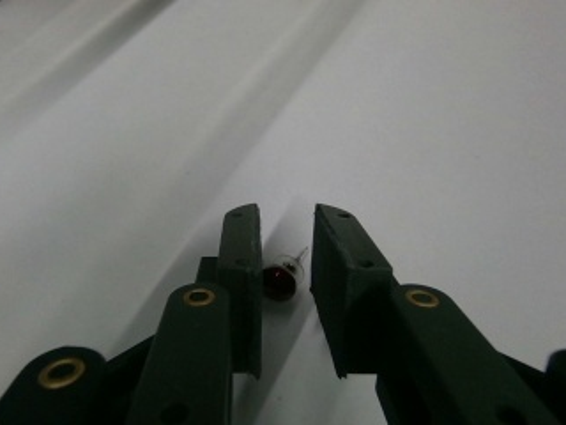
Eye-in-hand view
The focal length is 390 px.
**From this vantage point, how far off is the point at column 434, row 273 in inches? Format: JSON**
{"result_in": 5.1}

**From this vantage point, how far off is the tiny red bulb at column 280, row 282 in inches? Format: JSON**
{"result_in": 4.1}

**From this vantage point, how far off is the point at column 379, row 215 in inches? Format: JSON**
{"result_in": 5.4}

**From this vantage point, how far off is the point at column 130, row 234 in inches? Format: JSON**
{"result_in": 4.6}

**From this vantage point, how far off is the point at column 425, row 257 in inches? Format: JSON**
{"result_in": 5.2}

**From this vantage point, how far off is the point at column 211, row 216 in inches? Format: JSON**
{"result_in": 4.9}

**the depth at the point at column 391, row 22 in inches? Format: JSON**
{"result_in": 7.2}

